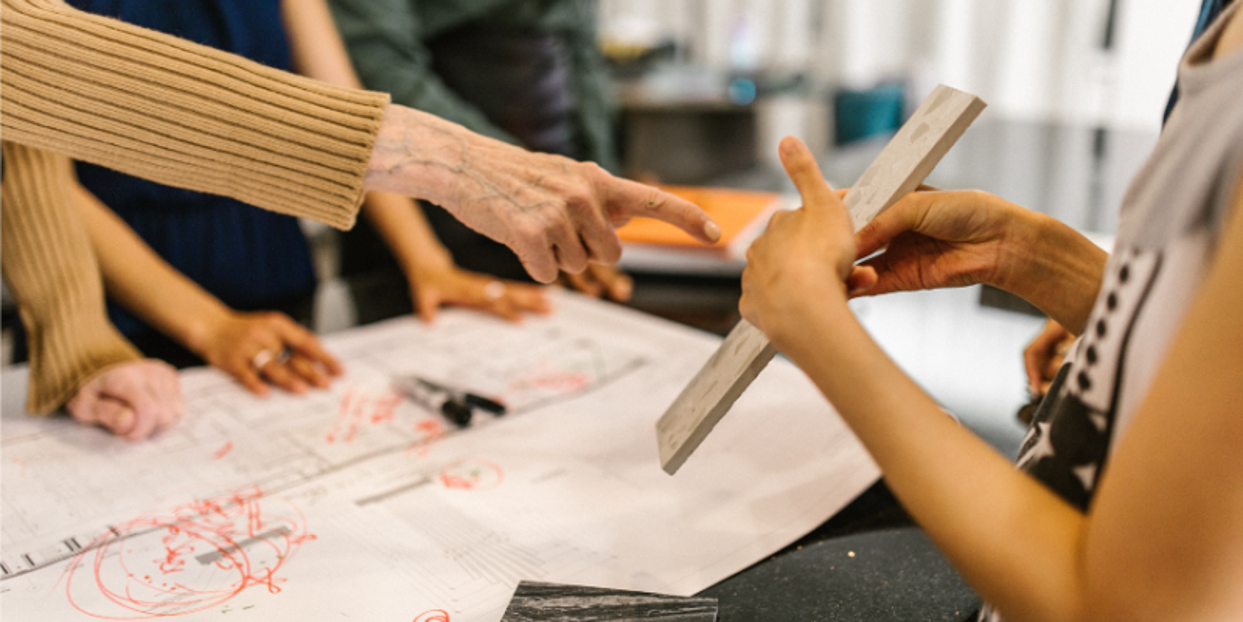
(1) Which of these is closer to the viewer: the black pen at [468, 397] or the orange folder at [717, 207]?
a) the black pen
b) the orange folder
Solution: a
